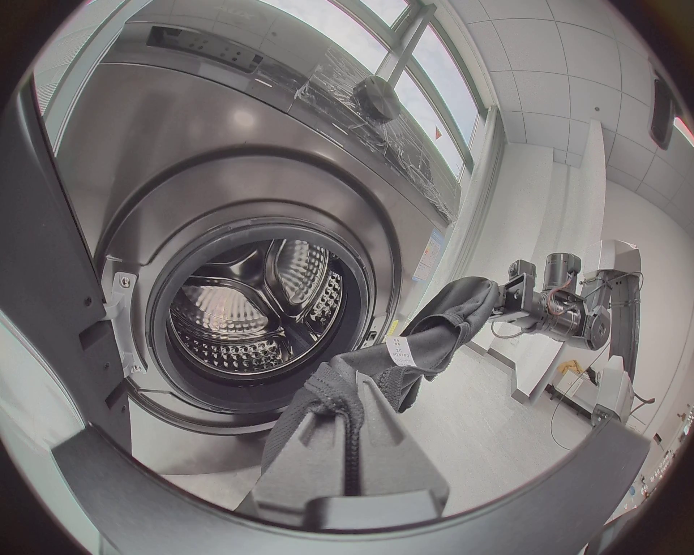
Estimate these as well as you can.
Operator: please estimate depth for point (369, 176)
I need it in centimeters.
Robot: 20.8 centimeters
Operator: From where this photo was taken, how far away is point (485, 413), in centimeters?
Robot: 84.2 centimeters
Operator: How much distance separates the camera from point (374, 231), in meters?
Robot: 0.259 meters
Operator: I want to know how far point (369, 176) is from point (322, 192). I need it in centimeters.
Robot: 6.2 centimeters
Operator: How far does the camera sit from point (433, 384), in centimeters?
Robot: 103.4 centimeters
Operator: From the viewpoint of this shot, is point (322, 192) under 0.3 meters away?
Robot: yes
